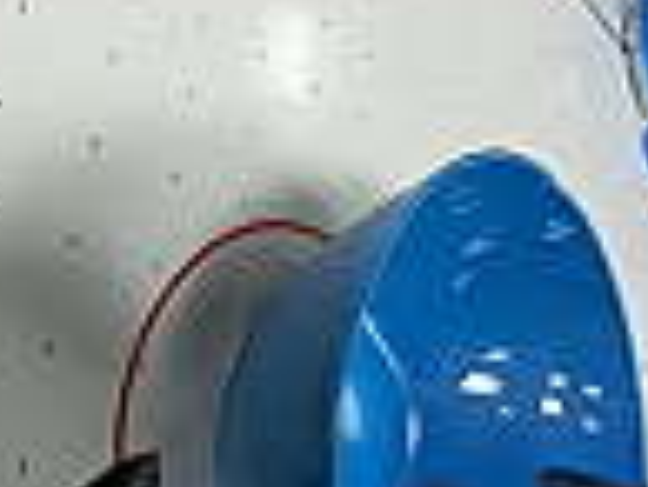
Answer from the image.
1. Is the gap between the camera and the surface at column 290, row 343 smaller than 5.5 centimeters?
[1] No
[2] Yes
[1] No
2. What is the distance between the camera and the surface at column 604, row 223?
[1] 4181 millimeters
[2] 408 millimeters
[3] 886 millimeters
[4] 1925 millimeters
[2] 408 millimeters
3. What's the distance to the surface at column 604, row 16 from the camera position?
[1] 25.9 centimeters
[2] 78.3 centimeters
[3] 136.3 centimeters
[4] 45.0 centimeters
[4] 45.0 centimeters
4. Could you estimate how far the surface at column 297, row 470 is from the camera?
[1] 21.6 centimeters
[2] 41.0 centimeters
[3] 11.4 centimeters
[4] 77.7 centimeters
[3] 11.4 centimeters
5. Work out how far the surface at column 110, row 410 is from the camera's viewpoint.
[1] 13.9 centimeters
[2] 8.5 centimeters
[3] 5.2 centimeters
[1] 13.9 centimeters
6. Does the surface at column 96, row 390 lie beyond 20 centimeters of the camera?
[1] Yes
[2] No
[2] No
